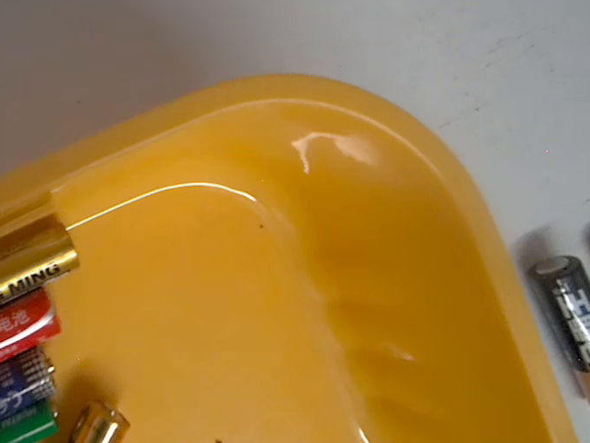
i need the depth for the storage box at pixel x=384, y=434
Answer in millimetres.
around 202 mm
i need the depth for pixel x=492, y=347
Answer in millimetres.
around 157 mm
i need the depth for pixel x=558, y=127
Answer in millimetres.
around 234 mm
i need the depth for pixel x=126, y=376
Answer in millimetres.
around 172 mm
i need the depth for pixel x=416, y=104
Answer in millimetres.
around 213 mm
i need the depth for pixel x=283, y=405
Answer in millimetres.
around 192 mm
